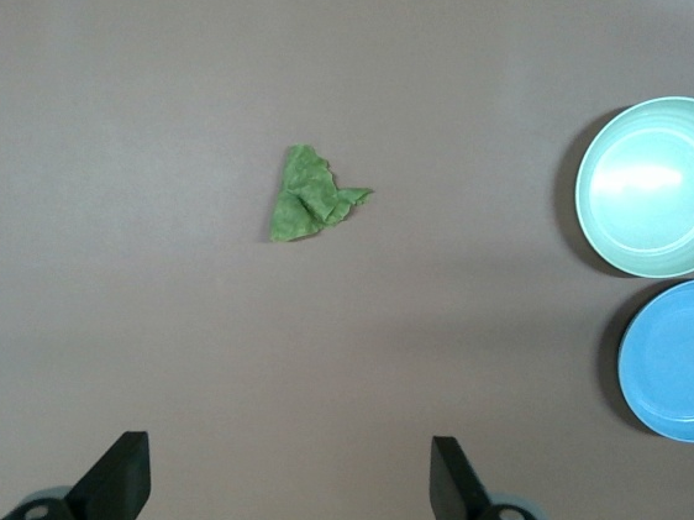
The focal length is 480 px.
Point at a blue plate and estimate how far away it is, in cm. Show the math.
Position in the image: (668, 361)
Edge pixels: (664, 292), (664, 436)
Span in pixels = 436 - 292 = 144 px
Actual span: about 17.6 cm
Depth = focal length * actual span / span in pixels = 480 * 17.6 / 144 = 58.7 cm
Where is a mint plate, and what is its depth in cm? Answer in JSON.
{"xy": [648, 187], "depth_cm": 54.6}
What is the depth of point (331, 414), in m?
0.592
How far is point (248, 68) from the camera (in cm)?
54.5
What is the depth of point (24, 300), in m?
0.582
